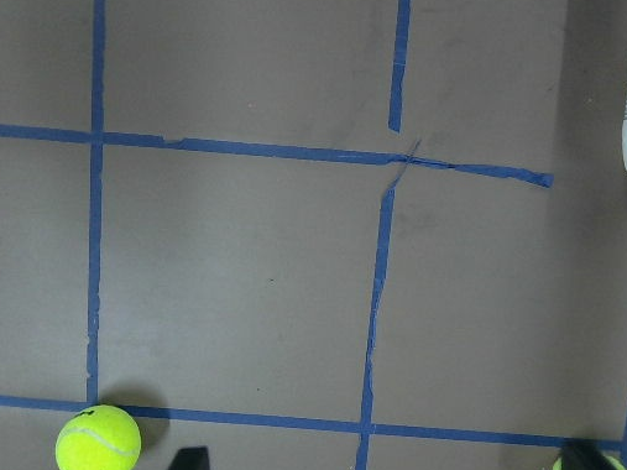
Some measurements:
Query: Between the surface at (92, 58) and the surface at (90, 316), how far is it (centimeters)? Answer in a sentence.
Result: The vector from the surface at (90, 316) to the surface at (92, 58) has a length of 21.5 cm.
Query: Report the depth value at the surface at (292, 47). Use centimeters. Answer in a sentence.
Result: The surface at (292, 47) has a depth from the camera of 46.7 cm.
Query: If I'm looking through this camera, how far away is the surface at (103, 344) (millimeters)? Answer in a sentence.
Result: Measured from the camera, the surface at (103, 344) is 506 mm away.
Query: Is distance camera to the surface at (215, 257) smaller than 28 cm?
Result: No.
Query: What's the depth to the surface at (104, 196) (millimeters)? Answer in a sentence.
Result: The camera sees the surface at (104, 196) at a depth of 489 mm.
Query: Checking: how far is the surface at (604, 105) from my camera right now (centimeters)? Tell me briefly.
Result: The surface at (604, 105) is at a depth of 46.1 cm.
